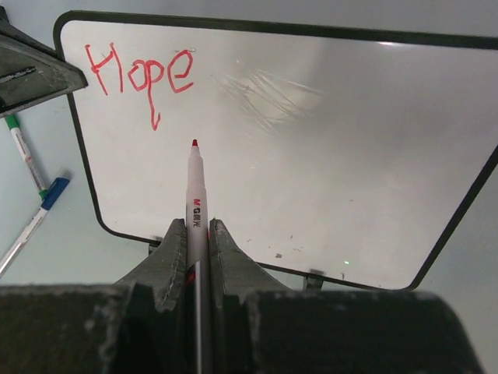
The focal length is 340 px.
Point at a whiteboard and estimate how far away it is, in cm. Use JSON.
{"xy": [353, 125], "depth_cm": 21.4}
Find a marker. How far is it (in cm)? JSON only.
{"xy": [60, 183], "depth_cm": 39.0}
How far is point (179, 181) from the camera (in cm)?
28.1
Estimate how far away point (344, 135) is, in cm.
22.0
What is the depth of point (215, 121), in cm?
23.9
